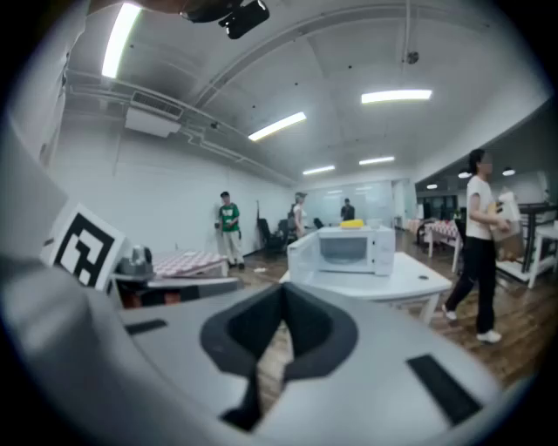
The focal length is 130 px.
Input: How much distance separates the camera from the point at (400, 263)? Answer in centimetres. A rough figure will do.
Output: 69 centimetres.
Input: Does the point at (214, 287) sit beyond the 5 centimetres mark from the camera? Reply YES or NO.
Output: YES.
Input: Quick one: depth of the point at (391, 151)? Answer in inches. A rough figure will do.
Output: 150 inches.
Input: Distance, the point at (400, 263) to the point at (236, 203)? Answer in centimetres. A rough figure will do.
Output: 381 centimetres.
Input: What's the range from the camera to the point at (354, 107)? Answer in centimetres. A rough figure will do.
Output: 248 centimetres.
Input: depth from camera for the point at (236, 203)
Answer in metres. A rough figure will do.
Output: 3.75 metres.
